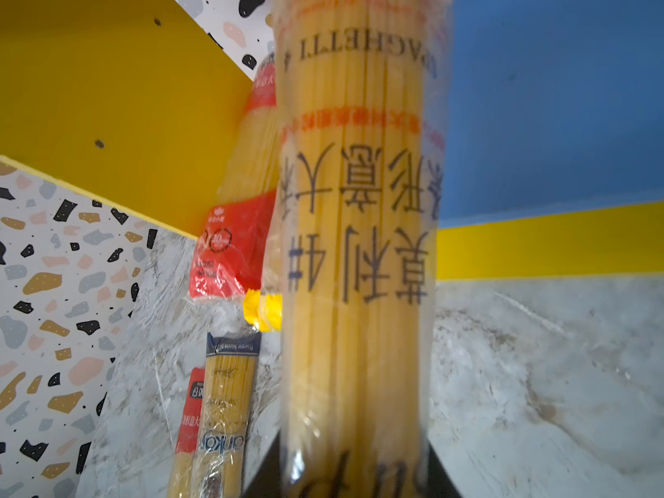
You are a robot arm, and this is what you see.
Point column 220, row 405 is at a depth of 38.3 centimeters.
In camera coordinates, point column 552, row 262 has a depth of 24.4 centimeters.
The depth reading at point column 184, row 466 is 39.5 centimeters.
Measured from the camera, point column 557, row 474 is 20.7 centimeters away.
